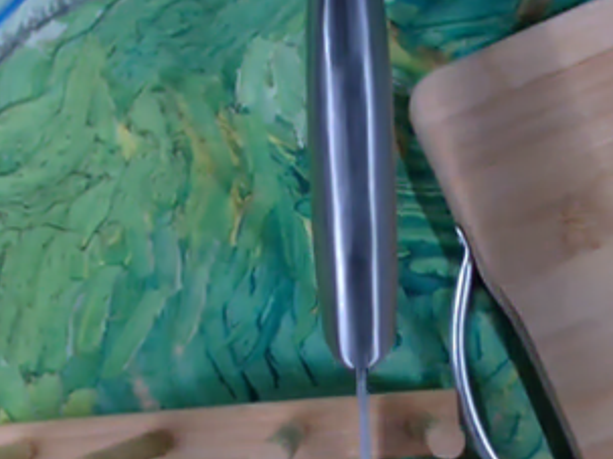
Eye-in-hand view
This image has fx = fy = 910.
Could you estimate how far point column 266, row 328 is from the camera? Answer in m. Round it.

I'd estimate 0.31 m.

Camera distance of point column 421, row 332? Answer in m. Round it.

Maybe 0.31 m.

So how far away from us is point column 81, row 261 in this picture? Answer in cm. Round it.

That's 31 cm.

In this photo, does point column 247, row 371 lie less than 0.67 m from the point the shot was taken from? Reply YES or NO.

YES.

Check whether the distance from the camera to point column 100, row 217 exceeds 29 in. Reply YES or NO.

NO.

